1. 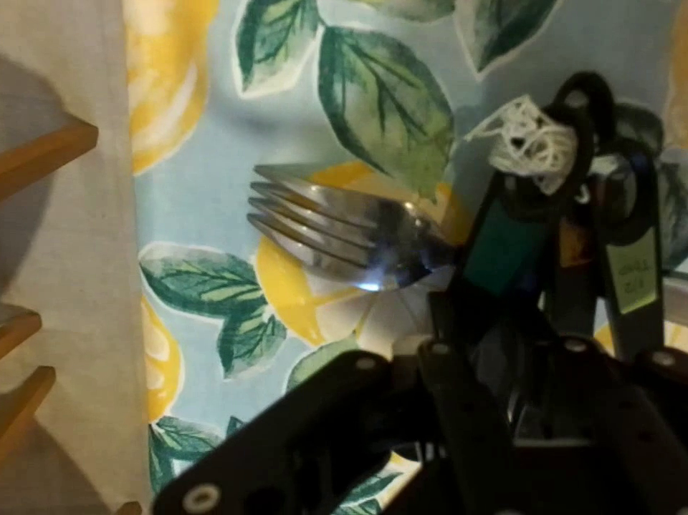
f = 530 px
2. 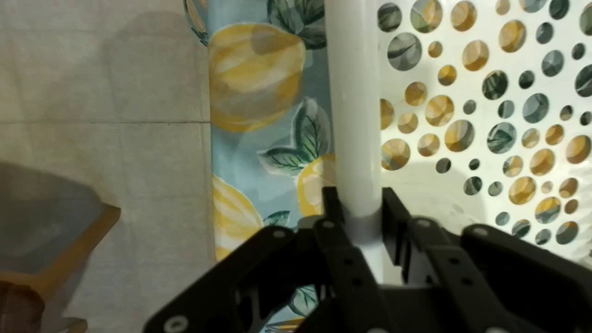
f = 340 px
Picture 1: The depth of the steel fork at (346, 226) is 0.164 m.
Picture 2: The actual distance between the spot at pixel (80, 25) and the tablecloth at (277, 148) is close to 0.884 m.
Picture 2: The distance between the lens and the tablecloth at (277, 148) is 0.254 m.
